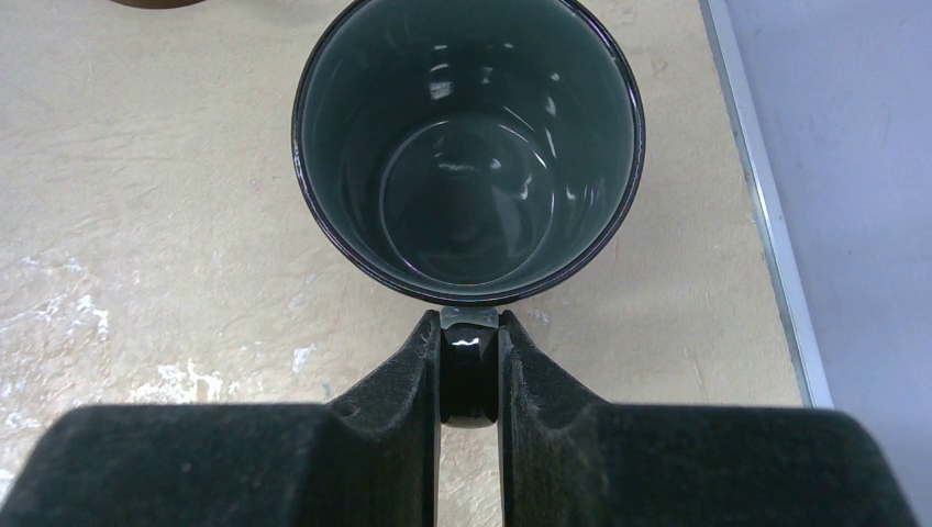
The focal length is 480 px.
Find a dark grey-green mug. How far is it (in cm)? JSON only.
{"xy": [467, 125], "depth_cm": 16.8}
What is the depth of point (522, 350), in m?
0.11
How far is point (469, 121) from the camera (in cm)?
16.7
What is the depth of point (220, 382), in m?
0.20
